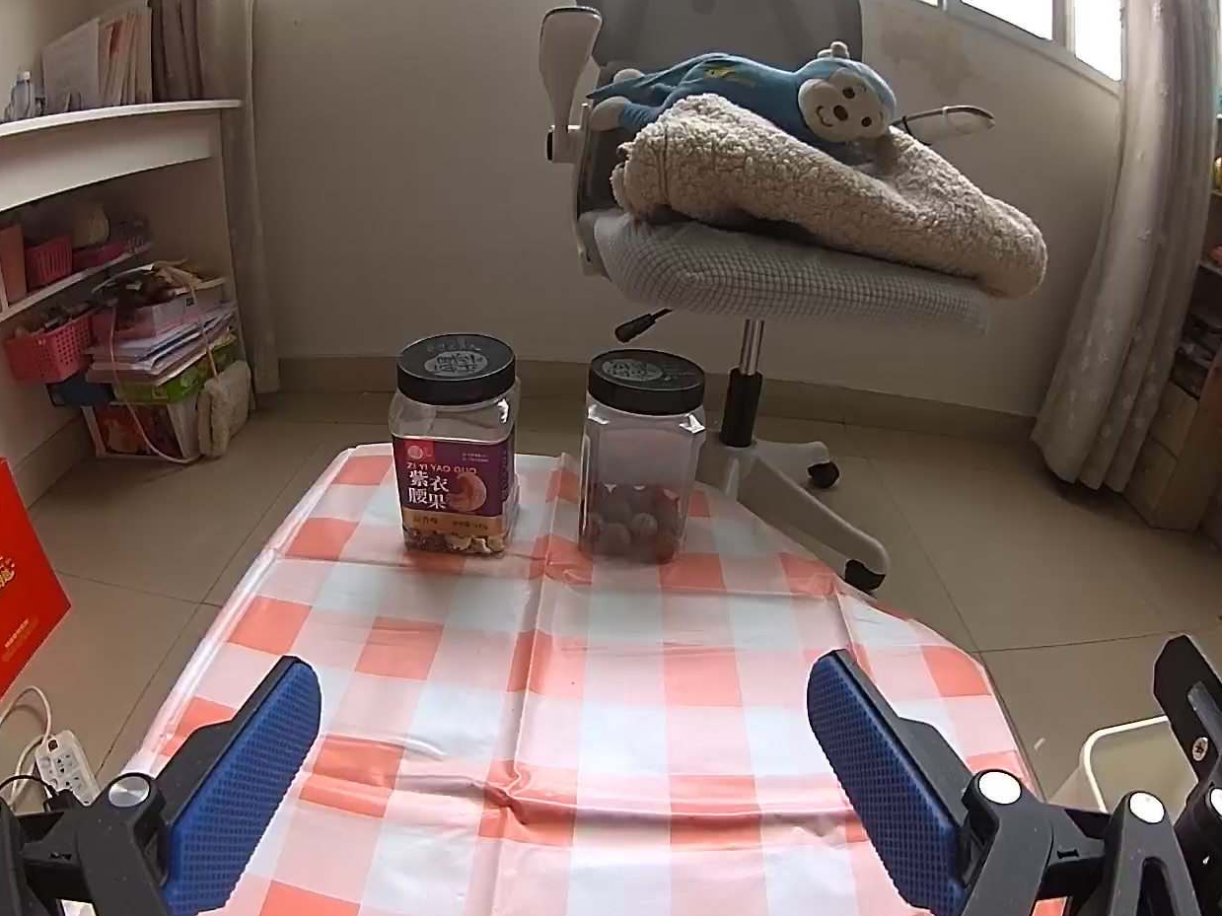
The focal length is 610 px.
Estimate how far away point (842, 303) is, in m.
0.520
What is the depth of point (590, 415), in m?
0.471
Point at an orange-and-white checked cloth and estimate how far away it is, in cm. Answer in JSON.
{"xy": [578, 789], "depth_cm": 34.0}
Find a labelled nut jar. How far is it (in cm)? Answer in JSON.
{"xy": [457, 458], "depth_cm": 46.8}
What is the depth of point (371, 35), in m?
0.978
